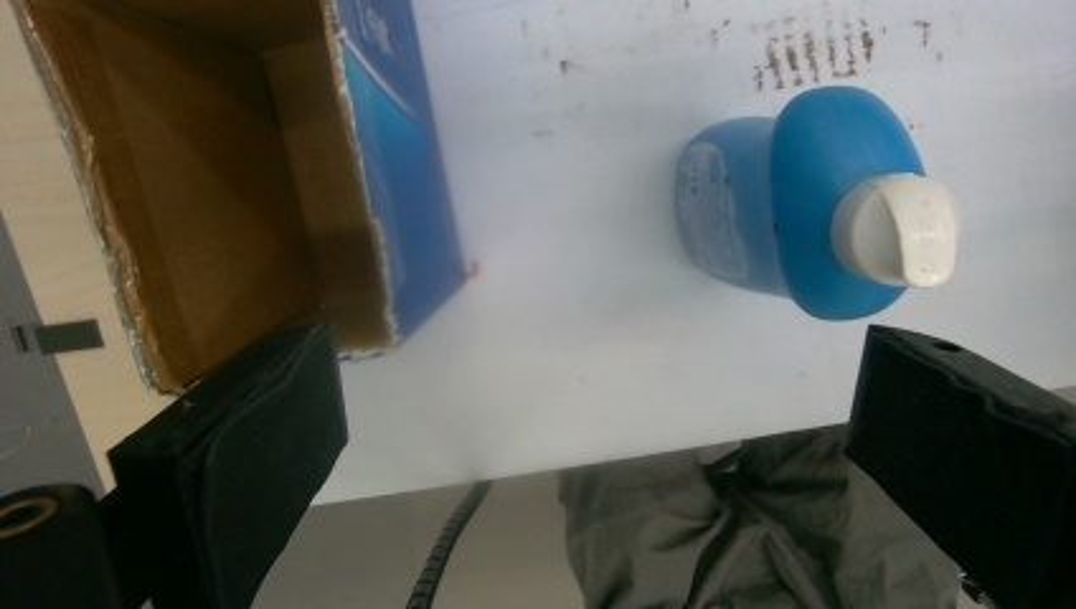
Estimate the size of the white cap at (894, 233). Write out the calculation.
True size ≈ 3.2 cm
Opposite edges: (894, 176), (894, 282)
Size in the image = 282 - 176 = 106 px
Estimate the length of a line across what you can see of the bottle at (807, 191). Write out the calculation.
True size ≈ 7.8 cm
Opposite edges: (779, 113), (853, 318)
Size in the image = sqrt((853 - 779)^2 + (318 - 113)^2) = 218 px
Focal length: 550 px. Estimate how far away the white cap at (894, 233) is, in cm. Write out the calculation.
Depth = focal length * true size / size in the image = 550 * 3.2 / 106 = 16.6 cm
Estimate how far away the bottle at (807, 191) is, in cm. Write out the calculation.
Depth = focal length * true size / size in the image = 550 * 7.8 / 218 = 19.7 cm
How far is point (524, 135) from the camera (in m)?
0.338
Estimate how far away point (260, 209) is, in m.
0.295
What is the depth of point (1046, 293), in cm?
35.9
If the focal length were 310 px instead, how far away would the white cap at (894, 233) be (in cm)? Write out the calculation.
Depth = focal length * true size / size in the image = 310 * 3.2 / 106 = 9.4 cm
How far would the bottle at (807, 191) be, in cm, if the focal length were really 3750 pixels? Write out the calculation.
Depth = focal length * true size / size in the image = 3750 * 7.8 / 218 = 134.2 cm
